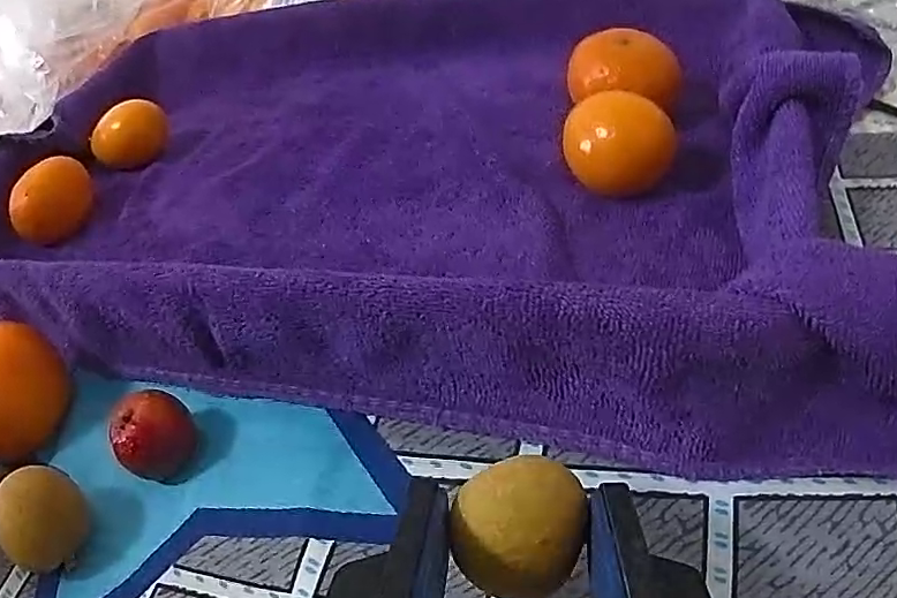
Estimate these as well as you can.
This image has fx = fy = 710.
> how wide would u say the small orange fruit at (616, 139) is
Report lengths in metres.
Approximately 0.034 m.
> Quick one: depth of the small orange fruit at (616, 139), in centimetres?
Roughly 20.2 cm from the viewpoint.
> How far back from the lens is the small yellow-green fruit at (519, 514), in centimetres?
About 11.0 cm.
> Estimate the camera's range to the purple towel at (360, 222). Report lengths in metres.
Roughly 0.227 m.
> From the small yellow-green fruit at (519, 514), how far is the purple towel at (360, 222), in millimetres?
Around 143 mm, point to point.
